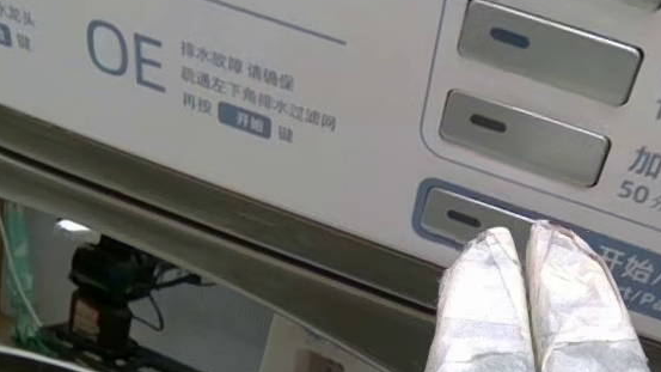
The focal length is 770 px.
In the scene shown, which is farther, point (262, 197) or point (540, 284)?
point (262, 197)

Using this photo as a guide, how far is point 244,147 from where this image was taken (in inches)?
6.05

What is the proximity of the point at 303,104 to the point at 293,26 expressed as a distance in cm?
1.4

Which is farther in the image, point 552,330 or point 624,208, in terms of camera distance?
point 624,208

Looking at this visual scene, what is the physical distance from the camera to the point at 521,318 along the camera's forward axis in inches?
4.00

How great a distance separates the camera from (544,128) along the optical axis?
0.126m

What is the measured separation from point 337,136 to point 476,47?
0.104 feet

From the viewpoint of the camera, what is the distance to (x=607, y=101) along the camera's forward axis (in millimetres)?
119

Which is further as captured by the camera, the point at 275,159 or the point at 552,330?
the point at 275,159

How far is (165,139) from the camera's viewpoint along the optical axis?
161mm

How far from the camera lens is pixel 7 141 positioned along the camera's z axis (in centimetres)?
18.3

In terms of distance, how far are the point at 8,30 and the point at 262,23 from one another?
56 millimetres

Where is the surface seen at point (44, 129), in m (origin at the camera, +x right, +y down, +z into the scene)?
(-0.058, -0.011, 0.177)

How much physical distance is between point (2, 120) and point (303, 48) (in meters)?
0.078

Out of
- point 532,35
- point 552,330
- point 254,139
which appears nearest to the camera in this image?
point 552,330

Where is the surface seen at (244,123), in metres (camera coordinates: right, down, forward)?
(-0.015, -0.011, 0.151)

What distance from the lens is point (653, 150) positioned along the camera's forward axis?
12.0 centimetres

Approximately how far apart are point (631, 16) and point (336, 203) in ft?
0.212

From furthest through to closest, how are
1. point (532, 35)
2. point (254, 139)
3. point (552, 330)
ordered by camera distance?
point (254, 139)
point (532, 35)
point (552, 330)

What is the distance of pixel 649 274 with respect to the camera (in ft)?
0.430

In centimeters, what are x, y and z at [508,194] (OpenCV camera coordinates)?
(3.1, 0.1, 13.5)

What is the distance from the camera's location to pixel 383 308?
16.2cm

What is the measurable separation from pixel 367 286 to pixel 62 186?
0.073 metres
